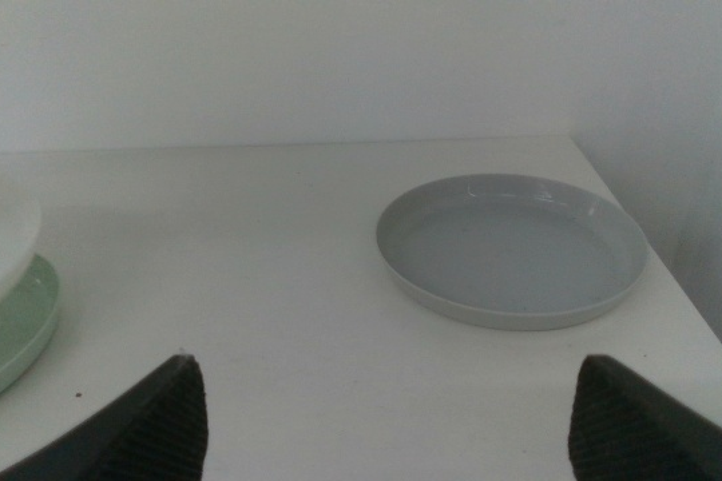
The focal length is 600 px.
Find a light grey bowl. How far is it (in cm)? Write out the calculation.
Location: (515, 253)
Endpoints: (377, 235), (642, 268)
Size in the image = √((642 - 377)² + (268 - 235)²) = 267 px
Actual size ≈ 17.8 cm
Depth = focal length × actual size / size in the image = 600 × 17.8 / 267 = 40.0 cm
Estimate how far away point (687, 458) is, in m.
0.081
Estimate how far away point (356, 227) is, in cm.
48.0
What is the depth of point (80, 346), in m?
0.366
